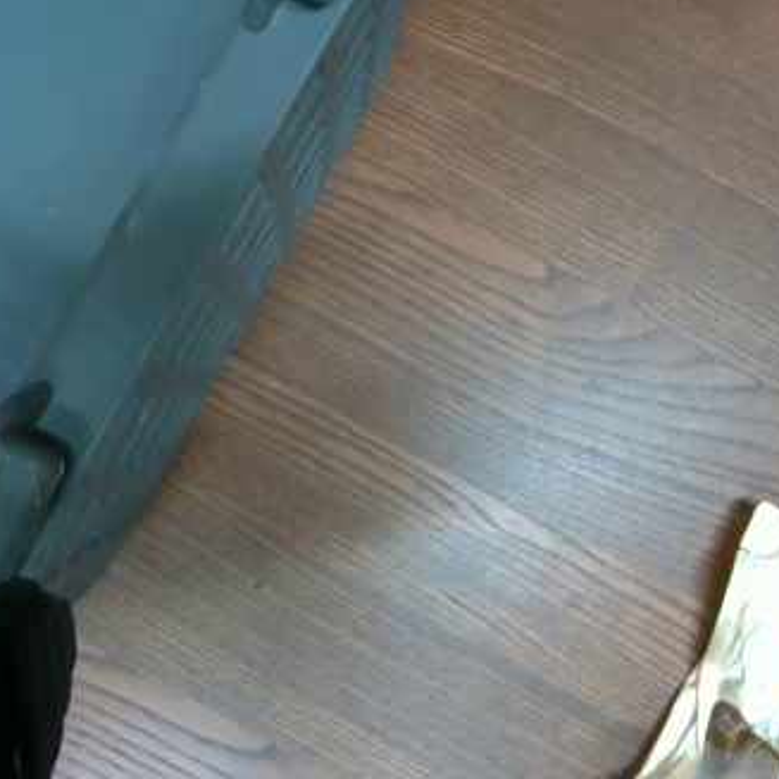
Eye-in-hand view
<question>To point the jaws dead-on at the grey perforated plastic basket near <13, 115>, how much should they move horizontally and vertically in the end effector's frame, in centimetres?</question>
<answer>22 cm to the left, 1 cm up</answer>
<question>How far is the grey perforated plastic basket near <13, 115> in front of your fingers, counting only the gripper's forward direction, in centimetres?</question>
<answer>About 34 cm</answer>
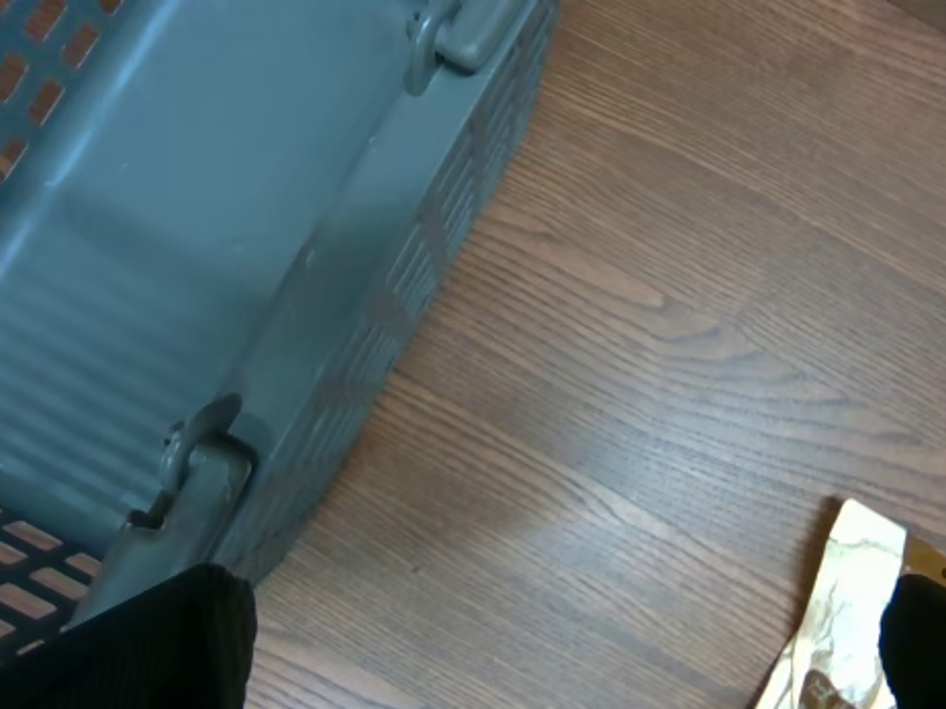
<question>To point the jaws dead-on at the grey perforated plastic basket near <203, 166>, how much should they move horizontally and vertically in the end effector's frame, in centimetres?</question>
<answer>21 cm to the left, 1 cm up</answer>
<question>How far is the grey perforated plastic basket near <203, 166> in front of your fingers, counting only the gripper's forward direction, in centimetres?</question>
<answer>About 33 cm</answer>
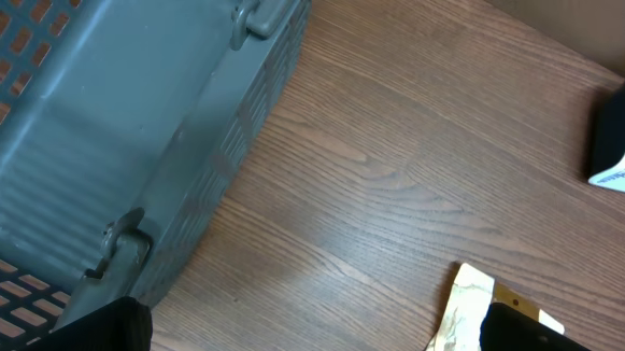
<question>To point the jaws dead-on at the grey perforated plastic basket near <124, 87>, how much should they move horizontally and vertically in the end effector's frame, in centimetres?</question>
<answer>21 cm to the left, 1 cm up</answer>
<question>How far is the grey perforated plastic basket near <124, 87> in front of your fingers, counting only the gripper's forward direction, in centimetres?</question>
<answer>About 33 cm</answer>
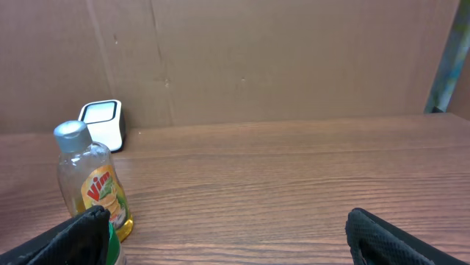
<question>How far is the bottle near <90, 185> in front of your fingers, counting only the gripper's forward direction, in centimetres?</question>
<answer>About 14 cm</answer>
